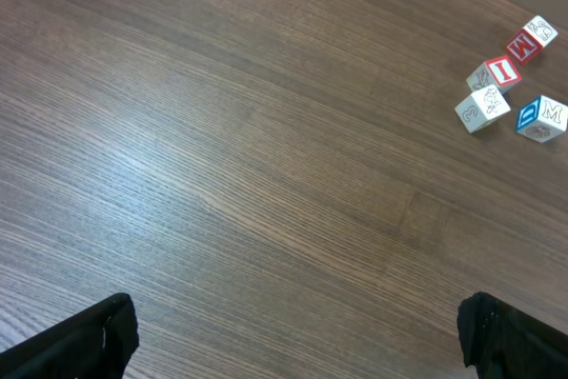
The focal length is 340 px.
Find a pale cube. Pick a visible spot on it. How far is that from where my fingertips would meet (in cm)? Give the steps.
Where the fingertips would meet: pixel (300, 311), depth: about 9.5 cm
Pale cube: pixel (484, 106), depth: about 31.3 cm
Forward = object depth - fingertip depth = 31.3 - 9.5 = 21.8 cm
Right of the fingertips: about 16.7 cm
Down from the fingertips: about -11.1 cm
Total distance = sqrt(forward^2 + right^2 + down^2) = sqrt(21.8^2 + 16.7^2 + (-11.1)^2) = 29.6 cm
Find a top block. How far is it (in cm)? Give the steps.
Location: (538, 33)
Edge pixels: (521, 29), (540, 50)
Apparent size = sqrt((540 - 521)^2 + (50 - 29)^2) = 28 px
Actual size: about 2.9 cm
Distance = focal length * actual size / apparent size = 340 * 2.9 / 28 = 35.2 cm
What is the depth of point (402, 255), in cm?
28.9
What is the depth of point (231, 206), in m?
0.277
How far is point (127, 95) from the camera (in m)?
0.290
